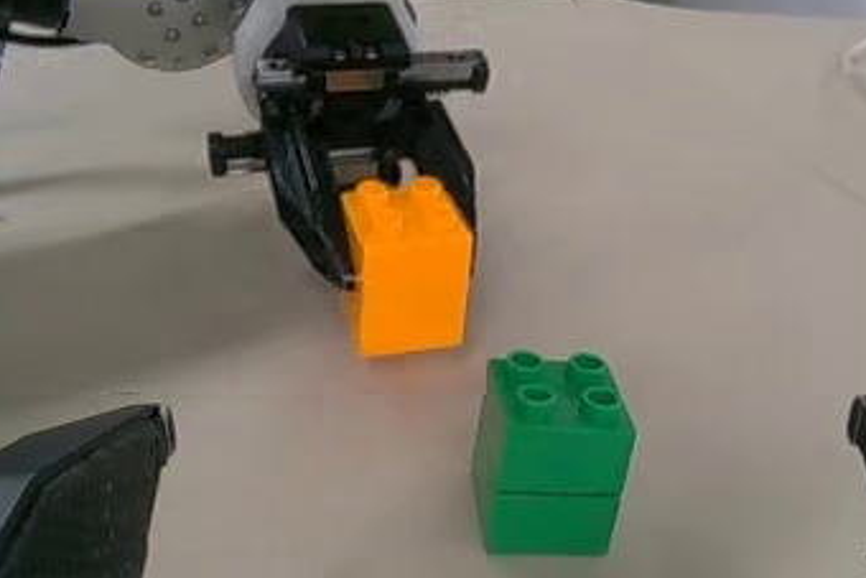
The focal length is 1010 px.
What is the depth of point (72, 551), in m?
0.078
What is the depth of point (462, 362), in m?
0.328
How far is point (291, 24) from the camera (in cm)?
32.3
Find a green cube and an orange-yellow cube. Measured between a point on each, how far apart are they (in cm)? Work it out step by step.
Green cube: pixel (556, 429), depth: about 22.8 cm
Orange-yellow cube: pixel (411, 232), depth: about 29.7 cm
Difference across the image: about 6.4 cm
Depth difference = 29.7 - 22.8 = 6.9 cm
Straight-line distance = sqrt(difference across the image^2 + depth difference^2) = sqrt(6.4^2 + 6.9^2) = 9.4 cm
